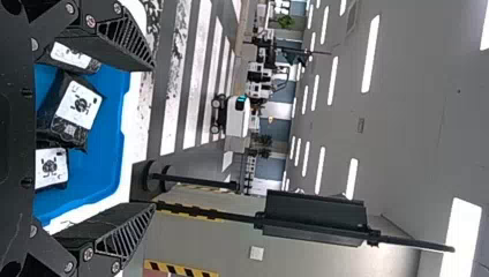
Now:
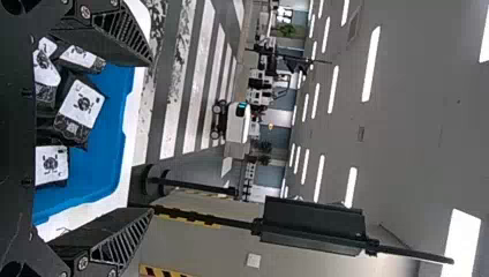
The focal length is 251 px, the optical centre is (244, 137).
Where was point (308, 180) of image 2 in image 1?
[309, 172]
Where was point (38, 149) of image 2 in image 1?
[37, 152]
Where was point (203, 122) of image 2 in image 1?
[203, 117]
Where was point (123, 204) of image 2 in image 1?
[125, 201]
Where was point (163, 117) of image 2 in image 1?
[162, 113]
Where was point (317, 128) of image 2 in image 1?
[317, 120]
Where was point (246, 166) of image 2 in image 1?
[246, 160]
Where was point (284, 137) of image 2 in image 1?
[284, 130]
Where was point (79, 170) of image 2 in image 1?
[78, 171]
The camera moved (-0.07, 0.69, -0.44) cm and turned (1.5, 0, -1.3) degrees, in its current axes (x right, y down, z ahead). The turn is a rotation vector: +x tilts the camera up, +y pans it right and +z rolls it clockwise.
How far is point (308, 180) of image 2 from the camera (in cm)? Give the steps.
Same point in image 1: (309, 172)
Lens distortion: small
Without the rotation = (309, 172) rotated by (-1.5, 0, 1.3) degrees = (308, 180)
Parallax in x = 308 − 308 = 0 px, too small to triangulate
Depth ≈ 774.2 cm
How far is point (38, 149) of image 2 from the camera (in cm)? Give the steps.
Same point in image 1: (37, 152)
Lens distortion: small
Without the rotation = (37, 152) rotated by (-1.5, 0, 1.3) degrees = (36, 154)
Parallax in y = 154 − 149 = 5 px, too small to triangulate
Depth ≈ 36.1 cm
